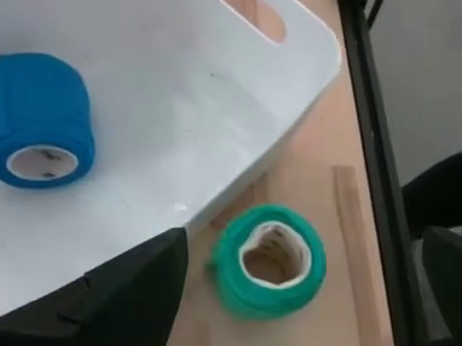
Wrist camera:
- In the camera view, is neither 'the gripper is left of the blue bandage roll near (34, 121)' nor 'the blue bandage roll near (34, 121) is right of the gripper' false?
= no
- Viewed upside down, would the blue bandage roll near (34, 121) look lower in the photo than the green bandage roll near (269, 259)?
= yes
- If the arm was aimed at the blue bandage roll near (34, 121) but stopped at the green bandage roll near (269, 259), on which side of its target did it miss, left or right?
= right
